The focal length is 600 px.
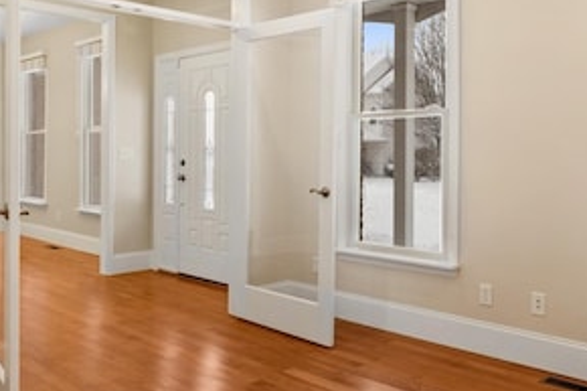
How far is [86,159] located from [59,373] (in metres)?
4.00

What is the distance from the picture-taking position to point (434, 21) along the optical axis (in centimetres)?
400

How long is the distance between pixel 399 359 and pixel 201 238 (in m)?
2.64

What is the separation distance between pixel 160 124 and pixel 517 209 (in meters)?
3.82

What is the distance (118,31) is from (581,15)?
439 centimetres

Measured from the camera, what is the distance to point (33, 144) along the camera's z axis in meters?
7.78

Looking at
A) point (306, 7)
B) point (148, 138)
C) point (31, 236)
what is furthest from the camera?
point (31, 236)

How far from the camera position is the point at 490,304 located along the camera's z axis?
373cm

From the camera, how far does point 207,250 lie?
223 inches

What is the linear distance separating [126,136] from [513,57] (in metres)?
3.99

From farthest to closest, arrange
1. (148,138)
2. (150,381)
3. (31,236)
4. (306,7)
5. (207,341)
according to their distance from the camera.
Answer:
1. (31,236)
2. (148,138)
3. (306,7)
4. (207,341)
5. (150,381)

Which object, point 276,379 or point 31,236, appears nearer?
point 276,379

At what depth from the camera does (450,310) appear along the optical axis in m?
3.92

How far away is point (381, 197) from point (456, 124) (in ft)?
2.69

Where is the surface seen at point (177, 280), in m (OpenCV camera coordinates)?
(-1.13, 0.81, 5.78)

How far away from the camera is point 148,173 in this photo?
6265mm

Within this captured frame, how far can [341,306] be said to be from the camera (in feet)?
14.9

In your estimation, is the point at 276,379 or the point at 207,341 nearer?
the point at 276,379

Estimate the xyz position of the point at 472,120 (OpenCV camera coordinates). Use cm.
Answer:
(113, -48, 378)

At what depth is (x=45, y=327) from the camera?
4.18m

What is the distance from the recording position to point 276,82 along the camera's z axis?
444 cm

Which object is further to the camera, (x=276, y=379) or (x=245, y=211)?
(x=245, y=211)

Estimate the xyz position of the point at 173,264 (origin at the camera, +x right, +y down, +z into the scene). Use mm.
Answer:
(-1231, 690, 6090)
